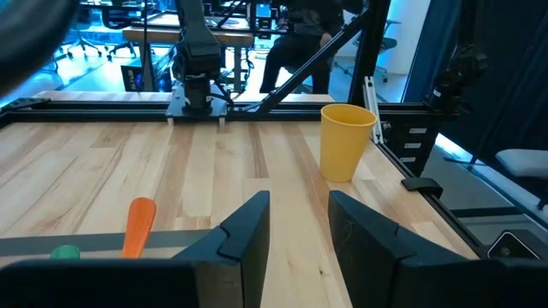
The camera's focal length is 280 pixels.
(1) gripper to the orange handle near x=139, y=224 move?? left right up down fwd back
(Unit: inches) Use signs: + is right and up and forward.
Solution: [-4.4, -2.4, 3.0]
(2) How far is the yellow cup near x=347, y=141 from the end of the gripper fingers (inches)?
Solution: 11.9
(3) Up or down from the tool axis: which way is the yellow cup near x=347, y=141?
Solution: down
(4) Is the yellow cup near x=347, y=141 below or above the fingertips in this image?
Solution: above
